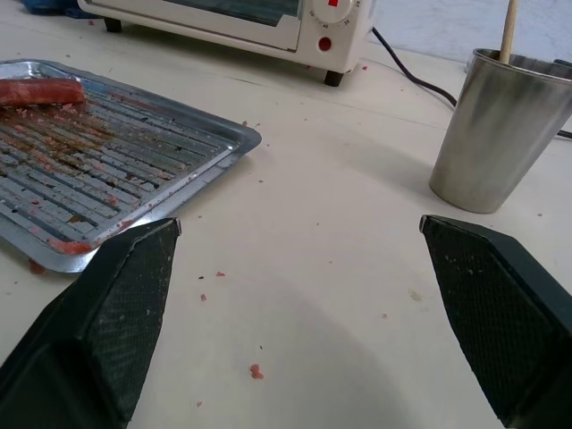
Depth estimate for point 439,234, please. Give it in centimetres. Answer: Approx. 9.2 centimetres.
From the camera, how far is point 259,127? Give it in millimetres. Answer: Approx. 299 millimetres.
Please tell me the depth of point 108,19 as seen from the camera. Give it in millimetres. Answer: Approx. 439 millimetres.
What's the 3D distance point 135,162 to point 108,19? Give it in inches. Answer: Approx. 13.2 inches.
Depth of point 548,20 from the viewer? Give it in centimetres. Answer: Approx. 59.6 centimetres.
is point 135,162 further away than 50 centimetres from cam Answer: Nope.
